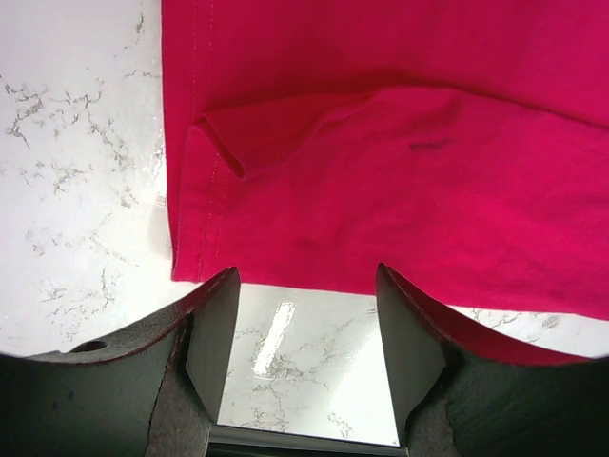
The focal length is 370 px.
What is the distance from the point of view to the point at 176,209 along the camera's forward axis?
7.49 inches

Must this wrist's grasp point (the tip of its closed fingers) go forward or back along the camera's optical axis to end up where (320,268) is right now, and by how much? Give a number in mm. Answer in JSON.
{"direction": "forward", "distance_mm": 70}

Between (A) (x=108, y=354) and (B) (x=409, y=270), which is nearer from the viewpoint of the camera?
(A) (x=108, y=354)

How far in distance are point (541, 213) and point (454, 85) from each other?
98mm

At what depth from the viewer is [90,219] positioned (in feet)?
0.636

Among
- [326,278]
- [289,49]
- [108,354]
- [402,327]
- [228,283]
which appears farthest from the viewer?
[326,278]

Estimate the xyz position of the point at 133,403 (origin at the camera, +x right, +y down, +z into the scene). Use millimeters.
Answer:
(-29, 29, 61)

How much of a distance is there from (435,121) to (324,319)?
0.139 m

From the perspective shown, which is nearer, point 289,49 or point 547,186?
point 289,49

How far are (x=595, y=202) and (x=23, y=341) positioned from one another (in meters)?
0.357

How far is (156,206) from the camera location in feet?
0.637

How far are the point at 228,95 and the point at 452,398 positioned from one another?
14.9 cm

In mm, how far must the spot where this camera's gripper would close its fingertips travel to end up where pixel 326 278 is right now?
76

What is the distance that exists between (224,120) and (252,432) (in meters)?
0.256

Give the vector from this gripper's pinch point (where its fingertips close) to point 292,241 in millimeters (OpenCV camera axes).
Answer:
(-8, -12, 57)

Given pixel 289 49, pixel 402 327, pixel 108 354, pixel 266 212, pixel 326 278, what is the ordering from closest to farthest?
pixel 108 354, pixel 402 327, pixel 289 49, pixel 266 212, pixel 326 278

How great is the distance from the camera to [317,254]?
21.4cm

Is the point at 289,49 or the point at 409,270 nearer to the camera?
the point at 289,49

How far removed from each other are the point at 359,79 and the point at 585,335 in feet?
0.875

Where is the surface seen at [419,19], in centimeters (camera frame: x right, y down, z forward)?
(4.8, -9.2, 16.1)

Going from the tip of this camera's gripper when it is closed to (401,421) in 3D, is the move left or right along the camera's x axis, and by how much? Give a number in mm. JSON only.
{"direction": "right", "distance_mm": 28}

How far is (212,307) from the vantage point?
10.8cm

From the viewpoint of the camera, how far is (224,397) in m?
0.276

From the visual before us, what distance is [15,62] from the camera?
6.10 inches

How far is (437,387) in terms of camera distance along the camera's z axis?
7.8 cm

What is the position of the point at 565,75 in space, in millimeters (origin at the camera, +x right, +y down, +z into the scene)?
(124, -75, 179)

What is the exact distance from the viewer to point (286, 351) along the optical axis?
0.849 feet
